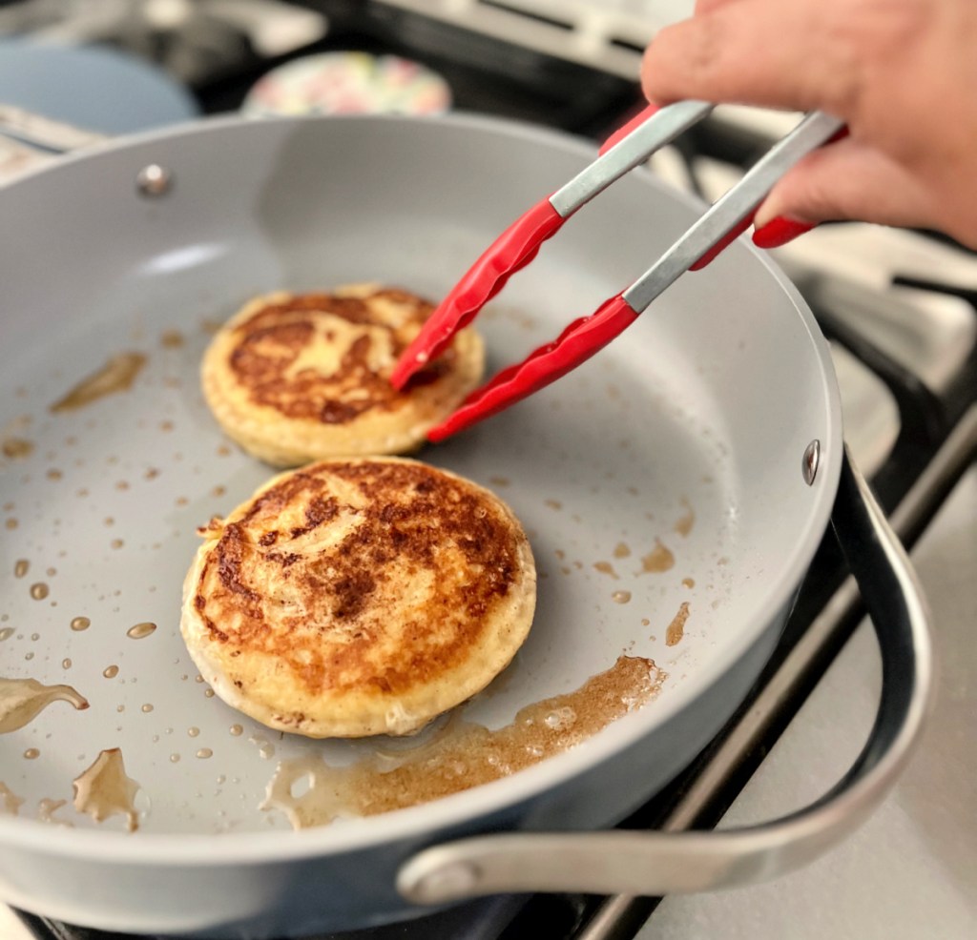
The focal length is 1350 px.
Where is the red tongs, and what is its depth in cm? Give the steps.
Position in the image: (625, 300)
Edges: (399, 386), (821, 113)
Span in pixels = √((821 − 399)² + (386 − 113)²) = 503 px
Physical span ≈ 15.5 cm
Depth = focal length × physical span / span in pixels = 1350 × 15.5 / 503 = 41.6 cm
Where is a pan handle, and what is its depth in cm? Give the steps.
Position in the image: (752, 843)
Edges: (412, 901), (928, 631)
Span in pixels = √((928 − 412)² + (901 − 631)²) = 582 px
Physical span ≈ 13.0 cm
Depth = focal length × physical span / span in pixels = 1350 × 13.0 / 582 = 30.2 cm
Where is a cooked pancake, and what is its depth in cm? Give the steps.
Position in the image: (360, 599)
Edges: (184, 630), (532, 563)
Span in pixels = √((532 − 184)² + (630 − 563)²) = 354 px
Physical span ≈ 10.7 cm
Depth = focal length × physical span / span in pixels = 1350 × 10.7 / 354 = 40.8 cm
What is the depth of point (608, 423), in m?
0.49
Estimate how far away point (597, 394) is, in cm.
49.7
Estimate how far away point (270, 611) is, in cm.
40.5
